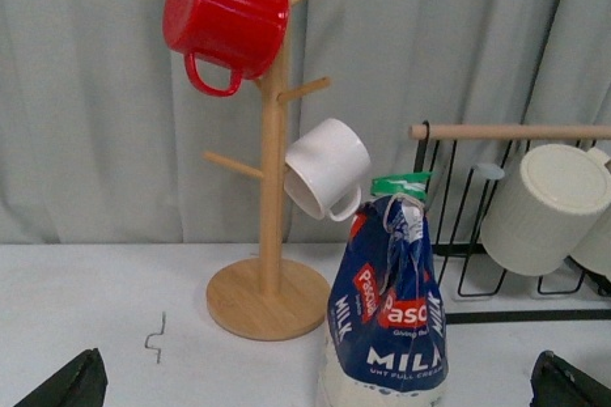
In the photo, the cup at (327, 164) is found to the right of the gripper.
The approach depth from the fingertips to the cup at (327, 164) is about 34cm.
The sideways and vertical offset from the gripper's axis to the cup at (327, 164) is 5cm to the right and 9cm down.
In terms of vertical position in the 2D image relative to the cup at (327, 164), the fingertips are further down.
